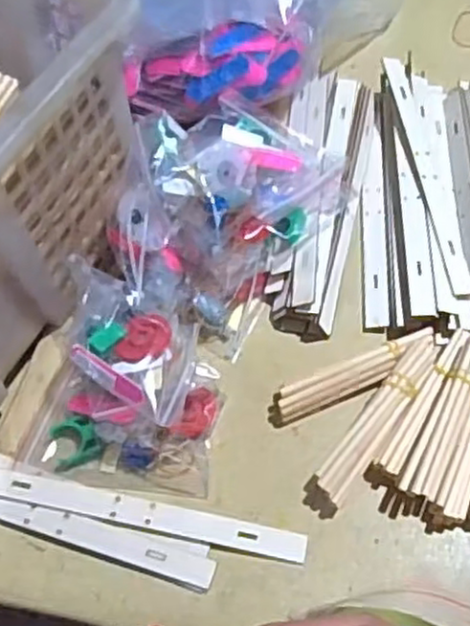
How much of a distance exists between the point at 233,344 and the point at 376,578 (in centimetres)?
16.5

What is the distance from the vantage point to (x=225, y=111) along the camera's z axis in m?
0.49

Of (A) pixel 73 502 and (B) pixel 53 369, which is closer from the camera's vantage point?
(A) pixel 73 502

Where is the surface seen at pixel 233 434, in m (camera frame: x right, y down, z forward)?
(0.000, 0.073, 0.429)

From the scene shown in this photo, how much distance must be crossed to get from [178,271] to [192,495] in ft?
0.47

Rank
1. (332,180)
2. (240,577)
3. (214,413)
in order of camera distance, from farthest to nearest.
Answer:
(332,180) → (214,413) → (240,577)

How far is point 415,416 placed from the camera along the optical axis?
0.40 m

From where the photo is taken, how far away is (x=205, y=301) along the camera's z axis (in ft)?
1.47

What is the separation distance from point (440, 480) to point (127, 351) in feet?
0.63

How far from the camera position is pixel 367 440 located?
395mm

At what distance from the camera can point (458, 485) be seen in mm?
383

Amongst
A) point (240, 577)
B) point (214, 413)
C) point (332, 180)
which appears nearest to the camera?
point (240, 577)

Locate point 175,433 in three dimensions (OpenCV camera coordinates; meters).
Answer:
(-0.033, 0.071, 0.424)

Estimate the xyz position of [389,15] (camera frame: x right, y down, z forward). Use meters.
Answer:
(0.128, -0.245, 0.570)

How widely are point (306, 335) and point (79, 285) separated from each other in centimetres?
14.3

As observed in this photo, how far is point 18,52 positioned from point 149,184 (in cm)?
10.6

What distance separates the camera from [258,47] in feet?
1.55

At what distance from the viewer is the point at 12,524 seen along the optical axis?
16.20 inches

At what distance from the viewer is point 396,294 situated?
0.45m

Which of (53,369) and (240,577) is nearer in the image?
(240,577)

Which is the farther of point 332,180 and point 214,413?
point 332,180

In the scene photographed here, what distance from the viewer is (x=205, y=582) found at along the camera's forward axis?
0.39 metres

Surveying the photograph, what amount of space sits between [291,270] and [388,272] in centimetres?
6.5
